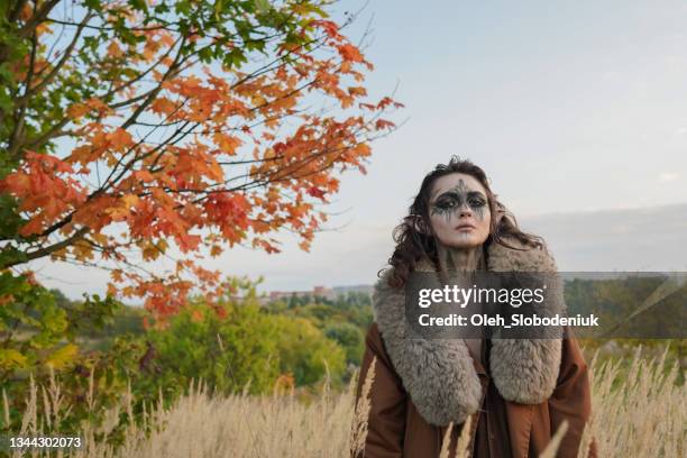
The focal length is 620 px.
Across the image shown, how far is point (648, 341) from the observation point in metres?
8.93

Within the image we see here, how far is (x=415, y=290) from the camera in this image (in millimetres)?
2586

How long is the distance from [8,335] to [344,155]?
2.47m

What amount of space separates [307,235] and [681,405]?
279 centimetres

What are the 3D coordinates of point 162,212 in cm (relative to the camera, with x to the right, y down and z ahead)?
(-93, -8, 317)

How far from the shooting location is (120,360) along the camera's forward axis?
13.4 feet

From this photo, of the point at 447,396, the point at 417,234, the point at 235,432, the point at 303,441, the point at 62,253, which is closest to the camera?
the point at 447,396

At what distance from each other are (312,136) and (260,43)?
2.49ft

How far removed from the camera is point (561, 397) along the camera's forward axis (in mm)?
2482

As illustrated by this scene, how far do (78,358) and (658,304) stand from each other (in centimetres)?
589

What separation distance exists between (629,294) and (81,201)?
23.1 ft

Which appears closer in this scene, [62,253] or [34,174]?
[34,174]

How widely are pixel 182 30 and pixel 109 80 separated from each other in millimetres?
1688

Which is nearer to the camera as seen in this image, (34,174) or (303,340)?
(34,174)

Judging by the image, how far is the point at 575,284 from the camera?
4.88 metres

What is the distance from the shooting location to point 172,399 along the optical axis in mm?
4586

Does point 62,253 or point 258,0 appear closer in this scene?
point 258,0

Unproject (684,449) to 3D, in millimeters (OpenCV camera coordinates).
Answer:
(1874, 1214, 3391)

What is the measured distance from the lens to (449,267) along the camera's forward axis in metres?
2.69

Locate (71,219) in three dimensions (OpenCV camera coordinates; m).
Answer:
(-1.61, -0.06, 3.64)

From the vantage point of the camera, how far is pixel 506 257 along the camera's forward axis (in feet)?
8.61

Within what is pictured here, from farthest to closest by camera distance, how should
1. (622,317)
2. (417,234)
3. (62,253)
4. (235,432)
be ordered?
1. (622,317)
2. (62,253)
3. (235,432)
4. (417,234)

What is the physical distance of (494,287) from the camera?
263 cm
